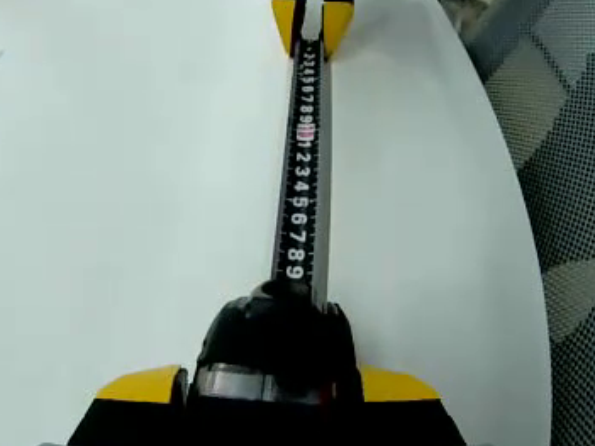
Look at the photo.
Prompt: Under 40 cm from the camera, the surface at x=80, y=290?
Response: yes

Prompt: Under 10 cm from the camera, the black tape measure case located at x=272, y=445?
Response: yes

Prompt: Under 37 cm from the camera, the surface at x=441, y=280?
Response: yes

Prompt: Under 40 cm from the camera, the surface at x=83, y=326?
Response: yes

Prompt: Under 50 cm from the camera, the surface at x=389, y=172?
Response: yes

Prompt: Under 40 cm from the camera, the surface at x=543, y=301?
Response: yes

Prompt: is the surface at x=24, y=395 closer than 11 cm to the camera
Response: no

